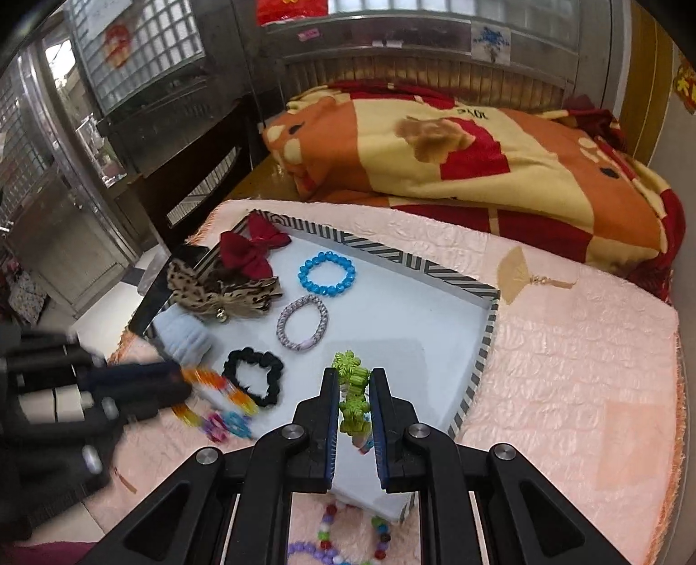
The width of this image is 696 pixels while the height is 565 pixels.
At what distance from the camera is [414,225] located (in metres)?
0.32

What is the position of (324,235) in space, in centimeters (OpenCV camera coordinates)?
(-2.8, -5.6, 32.6)

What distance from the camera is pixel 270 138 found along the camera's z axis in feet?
1.16

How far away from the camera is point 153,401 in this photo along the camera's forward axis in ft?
0.32

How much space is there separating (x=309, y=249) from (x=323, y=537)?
31.1 cm

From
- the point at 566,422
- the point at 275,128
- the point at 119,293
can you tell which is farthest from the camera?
the point at 119,293

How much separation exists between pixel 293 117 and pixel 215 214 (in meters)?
0.19

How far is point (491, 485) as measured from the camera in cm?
5.6

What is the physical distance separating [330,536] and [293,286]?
25.9 centimetres

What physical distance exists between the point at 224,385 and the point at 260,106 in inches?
26.97

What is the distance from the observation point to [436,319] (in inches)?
10.49

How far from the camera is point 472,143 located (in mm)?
281

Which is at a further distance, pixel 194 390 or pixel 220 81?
pixel 220 81

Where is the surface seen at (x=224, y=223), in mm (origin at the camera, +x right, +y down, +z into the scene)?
(-188, -93, 392)

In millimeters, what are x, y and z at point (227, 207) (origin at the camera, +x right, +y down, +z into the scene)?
(-188, -121, 398)

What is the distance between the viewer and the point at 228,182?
0.60 m

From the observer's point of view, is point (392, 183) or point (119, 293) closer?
point (392, 183)

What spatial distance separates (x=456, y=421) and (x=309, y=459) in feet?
0.52

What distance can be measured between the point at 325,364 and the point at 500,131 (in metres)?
0.38

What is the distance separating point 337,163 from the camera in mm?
315

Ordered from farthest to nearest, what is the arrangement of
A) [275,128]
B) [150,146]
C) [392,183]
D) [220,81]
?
[150,146]
[220,81]
[275,128]
[392,183]

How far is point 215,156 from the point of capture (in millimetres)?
506

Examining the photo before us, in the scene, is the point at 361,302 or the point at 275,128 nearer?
the point at 361,302
